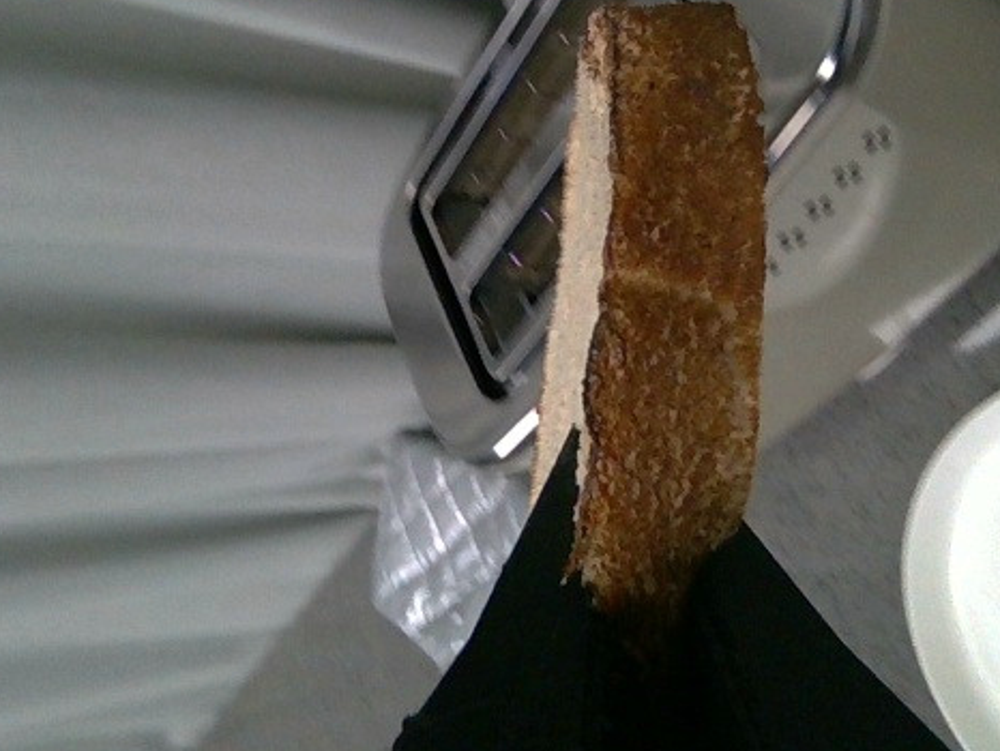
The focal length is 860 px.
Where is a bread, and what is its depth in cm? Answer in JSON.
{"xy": [655, 337], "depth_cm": 7.3}
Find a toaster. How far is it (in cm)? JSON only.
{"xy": [925, 108], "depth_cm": 25.3}
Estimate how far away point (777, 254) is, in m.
0.27
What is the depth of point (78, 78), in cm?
37.4
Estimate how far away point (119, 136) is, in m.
0.38
